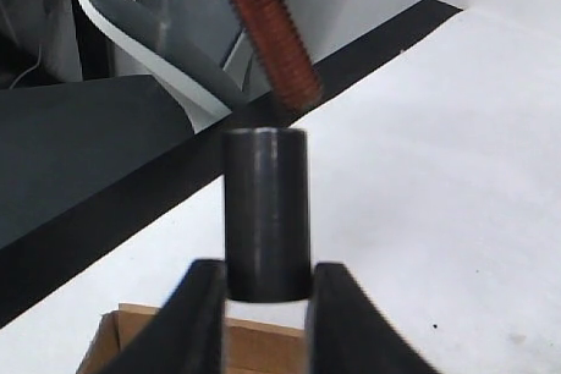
| the sleeve at column 265, row 207 grasp width | 1.7 centimetres |
| sensor-to-sleeve at column 265, row 207 distance | 11.5 centimetres |
| the sleeve at column 265, row 207 overall length | 3.3 centimetres |
| camera depth of the bolt at column 274, row 42 | 10.7 centimetres |
| distance between the sleeve at column 265, row 207 and the bolt at column 274, row 42 | 3.1 centimetres |
